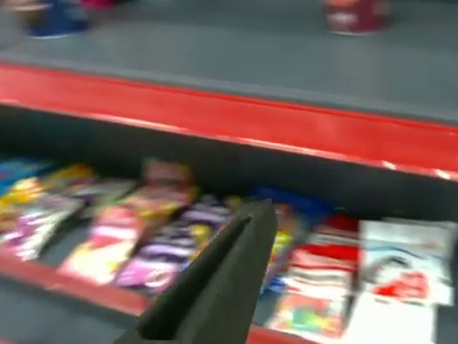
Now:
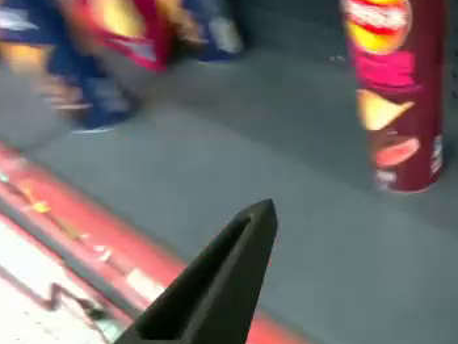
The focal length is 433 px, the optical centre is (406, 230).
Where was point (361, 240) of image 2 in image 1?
[330, 56]
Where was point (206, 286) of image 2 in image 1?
on the gripper
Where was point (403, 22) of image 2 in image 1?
out of view
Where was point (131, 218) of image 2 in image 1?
[118, 70]
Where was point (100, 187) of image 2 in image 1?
[77, 60]
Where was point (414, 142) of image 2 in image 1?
out of view
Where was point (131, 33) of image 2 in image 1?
out of view
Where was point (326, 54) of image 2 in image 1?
out of view
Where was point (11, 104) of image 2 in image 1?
out of view
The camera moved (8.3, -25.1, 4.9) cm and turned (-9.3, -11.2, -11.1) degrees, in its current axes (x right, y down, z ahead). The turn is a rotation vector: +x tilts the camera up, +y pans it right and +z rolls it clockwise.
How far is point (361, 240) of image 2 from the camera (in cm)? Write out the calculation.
In image 1: (330, 56)
Lens distortion: small
Corrected for the turn = (330, 56) rotated by (9.3, 11.2, 11.1) degrees = (457, -34)
Shift in y = -34 - 240 = -274 px
Pixels from centre = -34 - 230 = -264 px
Depth = (focal length * move down - pixels from centre * move ahead) / shift = (433 * (-25.1) - (-264) * 4.9) / (-274) = (-10868.3 - (-1293.6)) / (-274) = -9574.7 / (-274) = 34.9 cm
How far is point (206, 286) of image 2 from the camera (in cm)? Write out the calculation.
In image 1: it moves with the camera, so can't triangulate
Depth: about 9.2 cm
